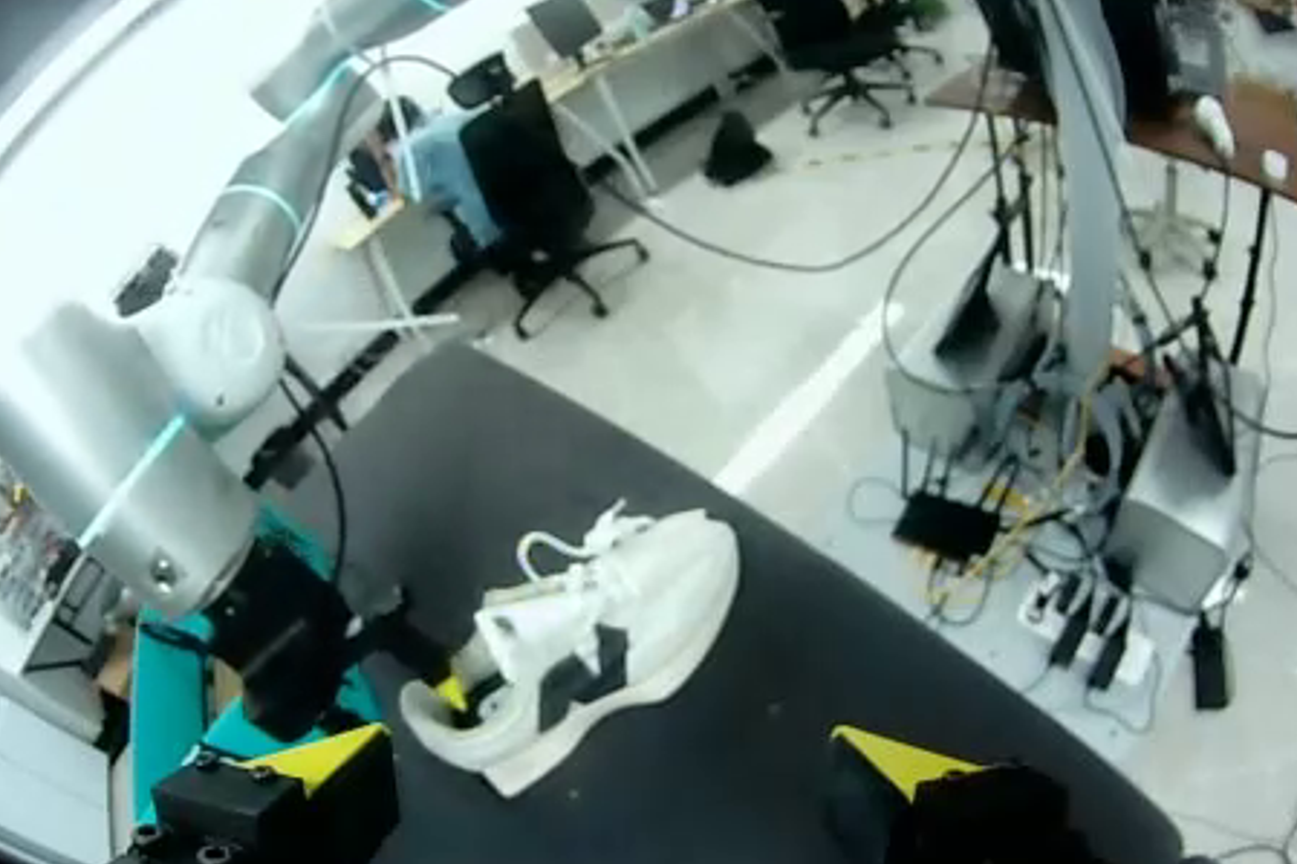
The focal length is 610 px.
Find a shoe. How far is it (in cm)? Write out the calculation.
Position in the image: (596, 640)
Edge pixels: (478, 770), (682, 512)
Size in pixels = √((682 − 478)² + (770 − 512)²) = 329 px
True size ≈ 25.6 cm
Distance from the camera = focal length × true size / size in pixels = 610 × 25.6 / 329 = 47.5 cm
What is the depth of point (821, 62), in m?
2.401
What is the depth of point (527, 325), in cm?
262.8
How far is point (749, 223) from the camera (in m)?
2.323
